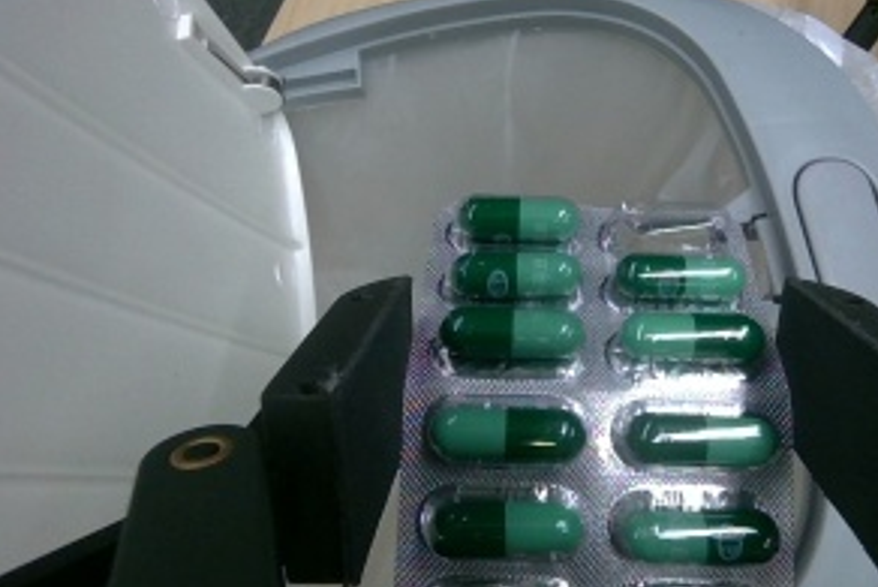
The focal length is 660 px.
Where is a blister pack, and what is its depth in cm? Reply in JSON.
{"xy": [596, 516], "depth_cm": 7.7}
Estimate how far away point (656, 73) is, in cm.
18.7
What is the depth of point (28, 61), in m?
0.115
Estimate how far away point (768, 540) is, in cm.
7.5
